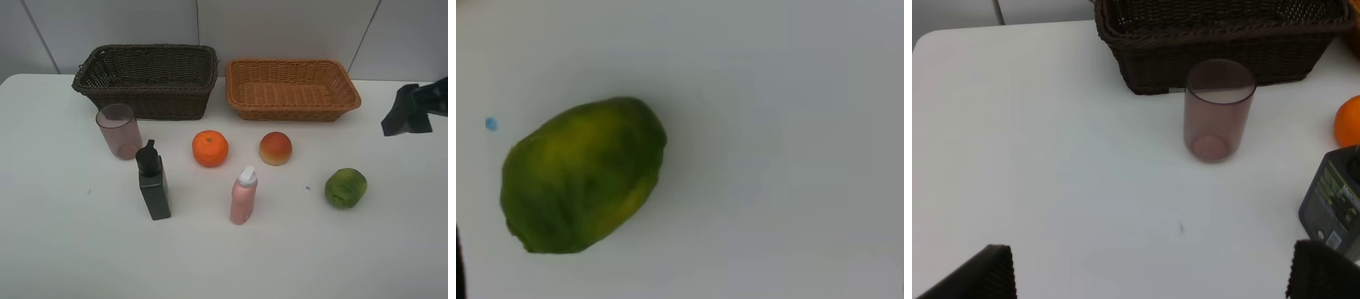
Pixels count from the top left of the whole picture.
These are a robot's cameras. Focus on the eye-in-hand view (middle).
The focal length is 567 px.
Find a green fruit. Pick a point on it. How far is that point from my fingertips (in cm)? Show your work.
Where the fingertips would meet: pixel (687, 245), depth: about 12.0 cm
Green fruit: pixel (584, 173), depth: about 25.2 cm
Forward = object depth - fingertip depth = 25.2 - 12.0 = 13.2 cm
Right of the fingertips: about -4.1 cm
Down from the fingertips: about 0.2 cm
Distance = sqrt(forward^2 + right^2 + down^2) = sqrt(13.2^2 + (-4.1)^2 + 0.2^2) = 13.8 cm
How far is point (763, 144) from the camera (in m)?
0.315
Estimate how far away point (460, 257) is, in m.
0.119
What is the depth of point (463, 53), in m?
0.319
